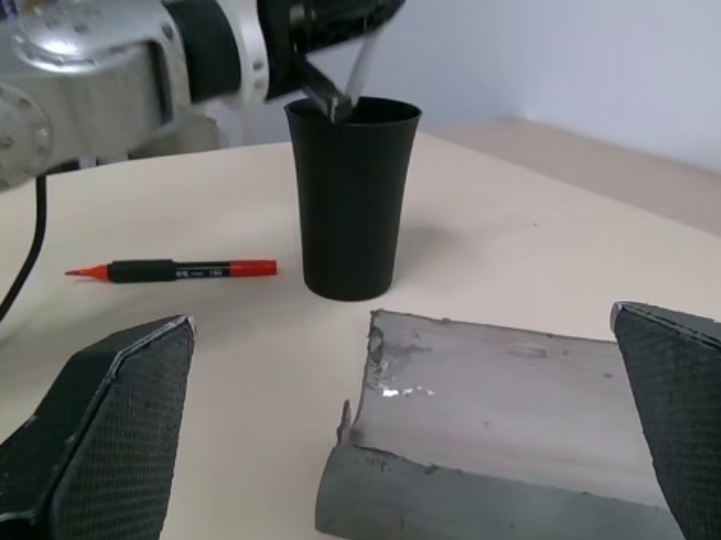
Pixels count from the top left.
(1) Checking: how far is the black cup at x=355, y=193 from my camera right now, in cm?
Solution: The black cup at x=355, y=193 sits about 34.7 cm away.
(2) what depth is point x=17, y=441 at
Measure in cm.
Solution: It's 6.1 cm away.
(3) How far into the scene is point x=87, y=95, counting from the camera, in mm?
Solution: I'd say 247 mm.
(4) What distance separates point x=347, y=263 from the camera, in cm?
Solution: It's roughly 37.2 cm from the lens.
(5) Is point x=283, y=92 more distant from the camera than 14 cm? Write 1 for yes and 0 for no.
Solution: 1
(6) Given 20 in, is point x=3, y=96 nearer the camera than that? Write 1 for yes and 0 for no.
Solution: 1
